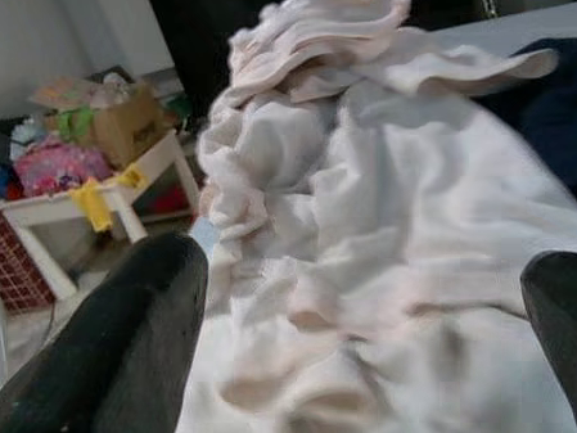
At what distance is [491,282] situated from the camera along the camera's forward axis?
178 mm

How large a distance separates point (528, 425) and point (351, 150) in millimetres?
150

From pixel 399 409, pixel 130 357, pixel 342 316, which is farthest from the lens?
pixel 342 316

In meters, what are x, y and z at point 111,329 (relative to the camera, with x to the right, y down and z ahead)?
(-0.022, 0.014, 0.068)

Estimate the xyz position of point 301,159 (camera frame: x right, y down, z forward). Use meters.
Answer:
(0.007, -0.029, 0.268)

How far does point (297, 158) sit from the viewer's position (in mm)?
268

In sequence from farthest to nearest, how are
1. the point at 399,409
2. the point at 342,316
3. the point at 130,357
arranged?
the point at 342,316, the point at 399,409, the point at 130,357

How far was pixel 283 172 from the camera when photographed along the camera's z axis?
10.61 inches

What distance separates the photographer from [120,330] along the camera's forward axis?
0.224ft

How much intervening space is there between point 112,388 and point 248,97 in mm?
245

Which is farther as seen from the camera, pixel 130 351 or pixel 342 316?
pixel 342 316

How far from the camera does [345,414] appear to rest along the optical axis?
0.173 metres

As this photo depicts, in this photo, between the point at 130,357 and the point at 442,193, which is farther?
the point at 442,193

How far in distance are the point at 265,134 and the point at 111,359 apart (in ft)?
0.694

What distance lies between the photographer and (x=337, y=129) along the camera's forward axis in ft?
0.868

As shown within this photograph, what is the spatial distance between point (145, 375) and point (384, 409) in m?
0.120

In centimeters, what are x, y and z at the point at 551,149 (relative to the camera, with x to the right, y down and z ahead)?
(10.7, -2.7, 20.1)

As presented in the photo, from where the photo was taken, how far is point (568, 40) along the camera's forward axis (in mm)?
257

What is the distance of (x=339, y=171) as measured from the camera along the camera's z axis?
24.8cm

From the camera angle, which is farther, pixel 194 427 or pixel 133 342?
pixel 194 427

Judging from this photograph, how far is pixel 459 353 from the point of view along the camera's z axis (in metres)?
0.168

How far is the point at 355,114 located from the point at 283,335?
11.4 centimetres

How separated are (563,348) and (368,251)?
5.92 inches
